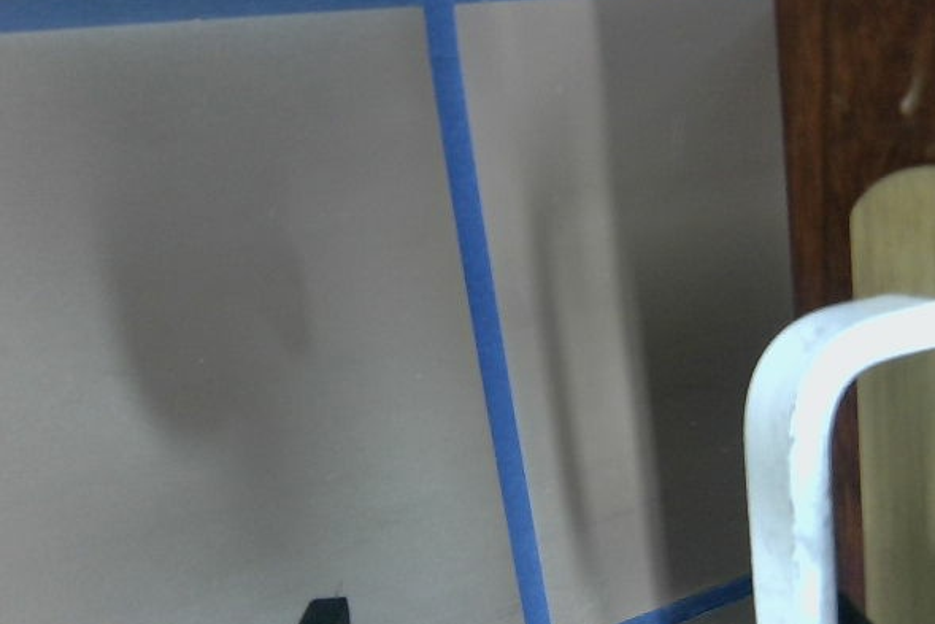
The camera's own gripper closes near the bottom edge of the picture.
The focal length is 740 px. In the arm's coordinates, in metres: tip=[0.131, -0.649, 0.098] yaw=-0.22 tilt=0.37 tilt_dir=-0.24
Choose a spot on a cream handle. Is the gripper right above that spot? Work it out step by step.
Cream handle: at (794, 486)
Spot straight below the gripper: (443, 481)
Gap right in the picture: about 0.025 m
Gap up in the picture: about 0.036 m
Picture right, in the arm's axes = (cos(yaw), sin(yaw)) = (cos(-0.22), sin(-0.22)) = (0.976, -0.218)
Picture up, in the arm's axes = (-sin(yaw), cos(yaw)) = (0.218, 0.976)
Move = gap right * picture right + gap up * picture up = 0.025 * (0.976, -0.218) + 0.036 * (0.218, 0.976) = (0.032, 0.030) m
Target = tip + move = (0.131, -0.649) + (0.032, 0.030) = (0.163, -0.619) m
Distance to move = sqrt(0.032^2 + 0.030^2) = 0.044 m
Lined up (within 0.02 m)? 0.044 >= 0.02, so no
